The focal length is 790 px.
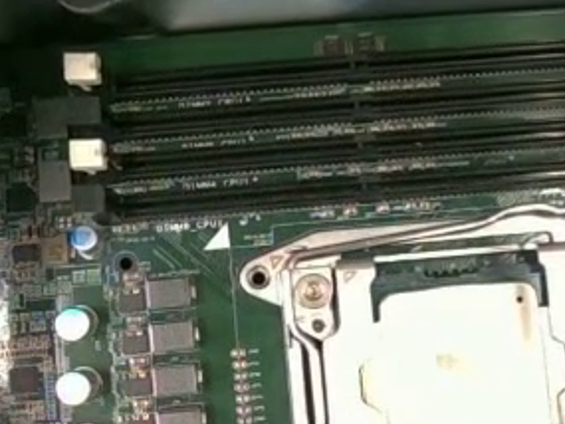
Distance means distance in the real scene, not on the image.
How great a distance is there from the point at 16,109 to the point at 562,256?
5.50 inches

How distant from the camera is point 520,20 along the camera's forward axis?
20.2cm

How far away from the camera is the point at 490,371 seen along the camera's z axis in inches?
7.18

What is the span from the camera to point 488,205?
0.19 meters

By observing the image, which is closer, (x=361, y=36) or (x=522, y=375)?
(x=522, y=375)

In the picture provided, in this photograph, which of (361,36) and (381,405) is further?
(361,36)

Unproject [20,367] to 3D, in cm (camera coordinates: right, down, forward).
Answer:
(-6.3, 3.8, 19.0)

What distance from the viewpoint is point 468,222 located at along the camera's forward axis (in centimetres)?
19.3

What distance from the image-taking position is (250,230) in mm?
195

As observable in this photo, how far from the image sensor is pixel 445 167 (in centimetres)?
19.6

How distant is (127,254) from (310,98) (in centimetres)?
5.9

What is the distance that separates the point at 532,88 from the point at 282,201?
0.07 meters

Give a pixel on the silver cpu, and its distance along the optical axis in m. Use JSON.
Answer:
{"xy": [462, 377], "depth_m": 0.182}

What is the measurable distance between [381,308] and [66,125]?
8.9 cm

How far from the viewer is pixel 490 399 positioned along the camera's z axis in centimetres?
18.1

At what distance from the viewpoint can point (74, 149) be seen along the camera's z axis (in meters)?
0.18

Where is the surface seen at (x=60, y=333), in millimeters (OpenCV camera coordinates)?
(-52, 29, 185)
